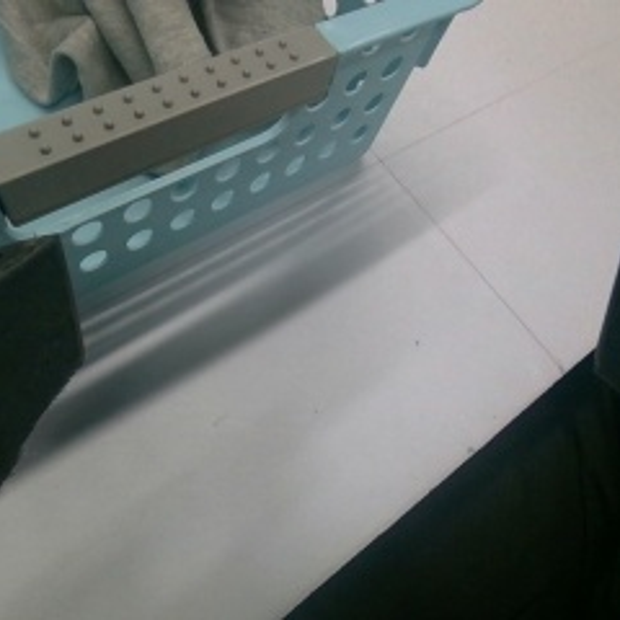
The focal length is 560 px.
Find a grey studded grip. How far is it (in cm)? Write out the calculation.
Position in the image: (156, 122)
Endpoints: (147, 81), (175, 158)
Apparent size = sqrt((175 - 147)**2 + (158 - 81)**2) = 82 px
True size ~ 1.6 cm
Depth = focal length * true size / apparent size = 560 * 1.6 / 82 = 10.9 cm
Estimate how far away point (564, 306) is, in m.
0.213
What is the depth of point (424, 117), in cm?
24.0
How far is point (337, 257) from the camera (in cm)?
20.2
